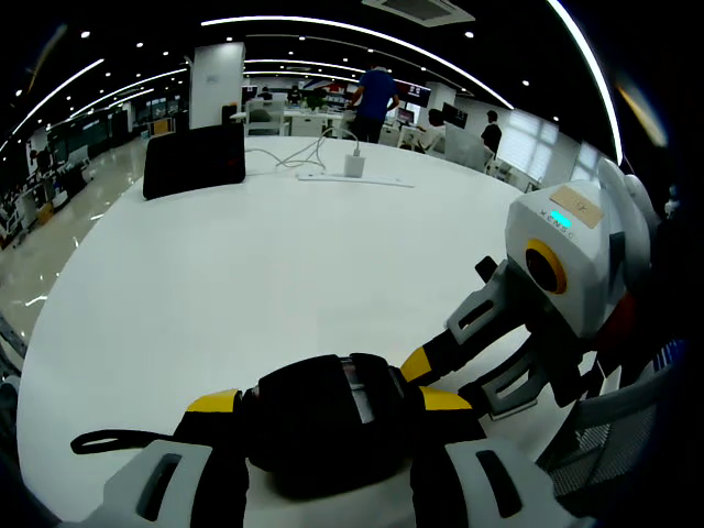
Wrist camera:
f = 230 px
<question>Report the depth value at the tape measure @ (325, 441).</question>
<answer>Approx. 2.7 inches</answer>
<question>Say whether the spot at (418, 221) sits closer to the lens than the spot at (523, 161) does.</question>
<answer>Yes</answer>
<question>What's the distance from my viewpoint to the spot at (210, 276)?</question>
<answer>Approx. 8.8 inches</answer>
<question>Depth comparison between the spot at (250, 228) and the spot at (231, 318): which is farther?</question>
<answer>The spot at (250, 228)</answer>
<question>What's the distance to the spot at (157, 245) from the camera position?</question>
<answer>Approx. 9.7 inches</answer>
